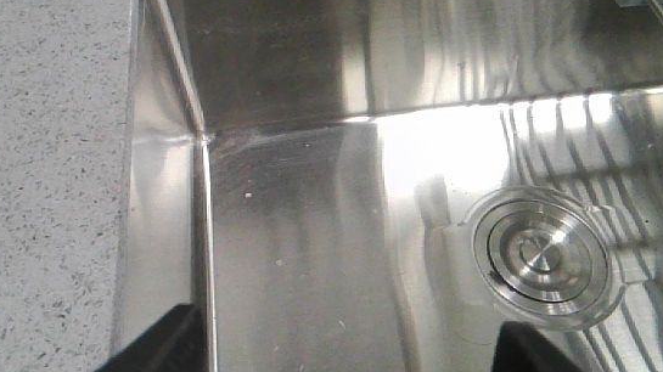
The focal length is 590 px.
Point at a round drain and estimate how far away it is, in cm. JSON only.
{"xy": [539, 253], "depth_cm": 50.6}
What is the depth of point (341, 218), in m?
0.510
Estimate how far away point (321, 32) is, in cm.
47.8
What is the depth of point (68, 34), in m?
0.345
